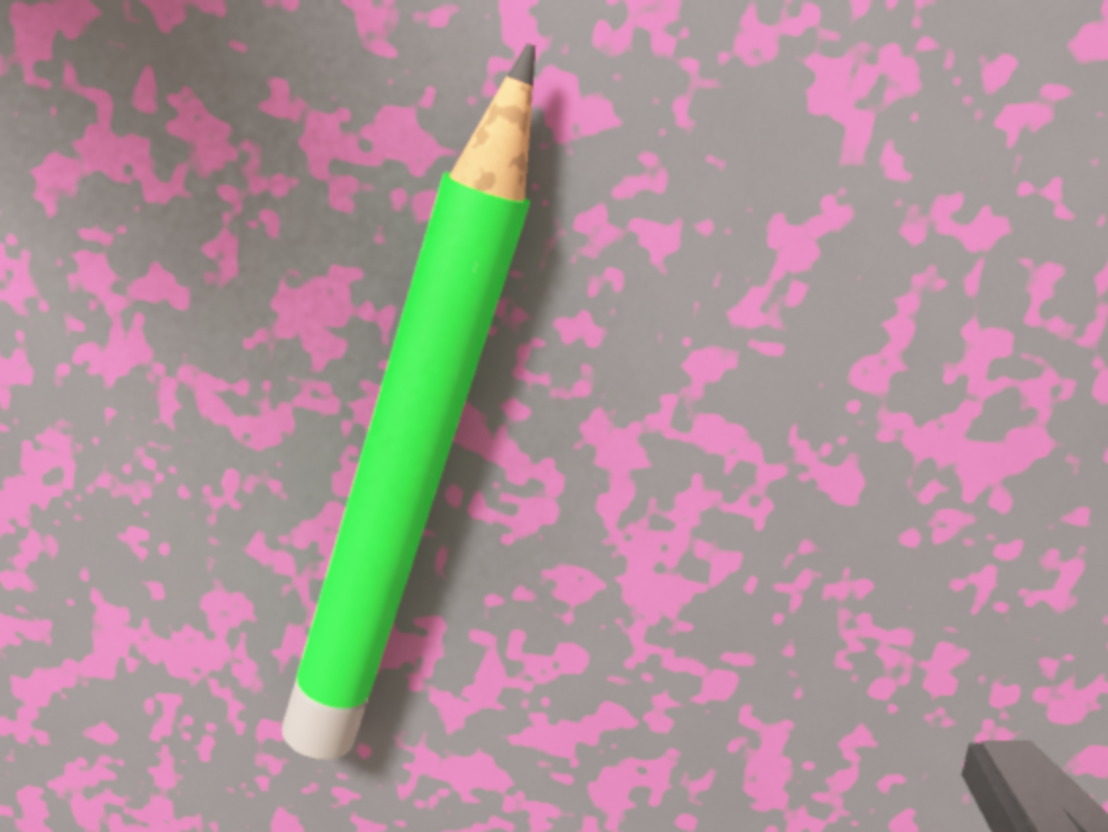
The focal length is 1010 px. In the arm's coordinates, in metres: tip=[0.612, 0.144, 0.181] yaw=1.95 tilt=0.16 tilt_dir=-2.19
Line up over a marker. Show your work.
Marker: pixel (415, 419)
Going straight down, the gripper lands at: (521, 451)
Offset right in the image ≈ -0.016 m
Offset up in the image ≈ 0.011 m
Image right, in the arm's axes = (cos(yaw), sin(yaw)) = (cos(1.95), sin(1.95)) = (-0.370, 0.929)
Image up, in the arm's axes = (-sin(yaw), cos(yaw)) = (-0.929, -0.370)
Move = offset right × image right + offset up × image up = -0.016 × (-0.370, 0.929) + 0.011 × (-0.929, -0.370) = (-0.004, -0.019) m
Target = tip + move = (0.612, 0.144) + (-0.004, -0.019) = (0.608, 0.125) m
Length of the move = √((-0.004)² + (-0.019)²) = 0.019 m
Lined up to begin with (within 0.02 m)? 0.019 < 0.02, so yes
